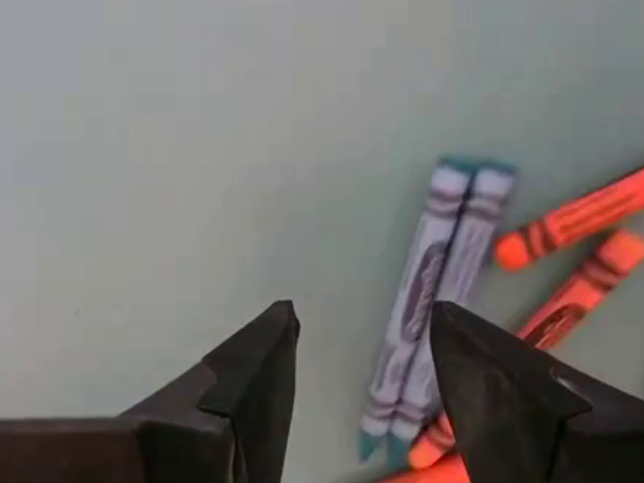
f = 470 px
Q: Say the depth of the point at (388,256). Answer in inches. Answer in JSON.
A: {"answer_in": 5.1}
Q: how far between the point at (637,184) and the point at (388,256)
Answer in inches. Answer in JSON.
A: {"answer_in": 2.4}
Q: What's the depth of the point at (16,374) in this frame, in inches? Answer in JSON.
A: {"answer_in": 6.8}
